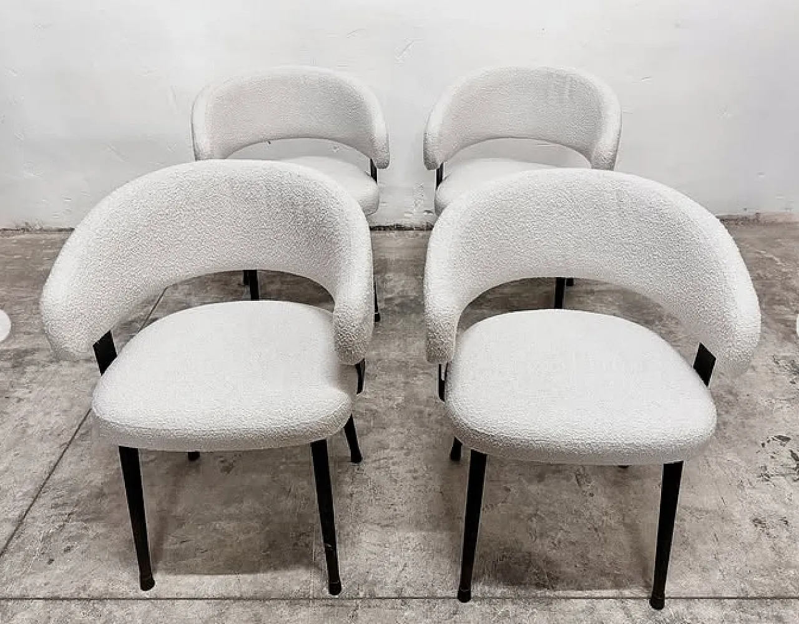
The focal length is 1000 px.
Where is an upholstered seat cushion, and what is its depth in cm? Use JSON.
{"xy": [575, 392], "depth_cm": 177.0}
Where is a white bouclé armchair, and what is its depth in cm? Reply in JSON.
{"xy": [584, 351], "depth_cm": 187.4}
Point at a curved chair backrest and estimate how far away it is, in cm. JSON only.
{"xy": [592, 250], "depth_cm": 194.7}
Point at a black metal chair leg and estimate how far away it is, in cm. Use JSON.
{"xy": [327, 513], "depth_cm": 187.4}
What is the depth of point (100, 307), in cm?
181.5
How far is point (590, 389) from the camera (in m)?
1.776
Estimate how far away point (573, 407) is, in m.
1.735
